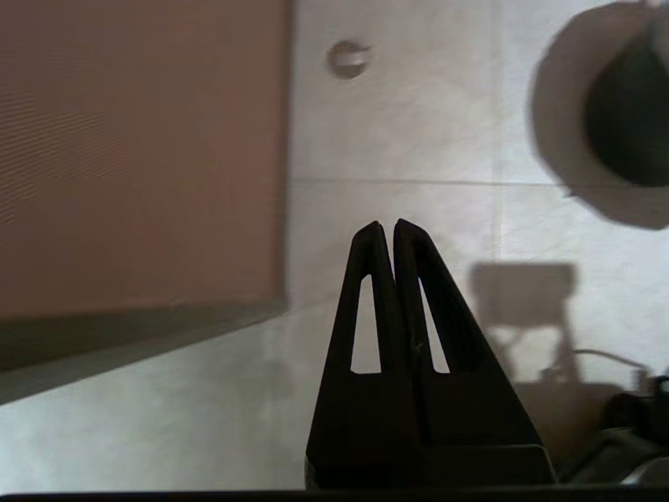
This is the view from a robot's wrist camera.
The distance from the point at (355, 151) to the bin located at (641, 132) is 14.4 inches.
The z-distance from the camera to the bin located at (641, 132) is 20.8 inches.
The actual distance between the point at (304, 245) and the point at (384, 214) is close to 4.9 inches.
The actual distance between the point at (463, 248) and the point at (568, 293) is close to 6.4 inches.
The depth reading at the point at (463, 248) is 25.8 inches.
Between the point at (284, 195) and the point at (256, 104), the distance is 6.6 inches.
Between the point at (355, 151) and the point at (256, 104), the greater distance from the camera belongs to the point at (355, 151).
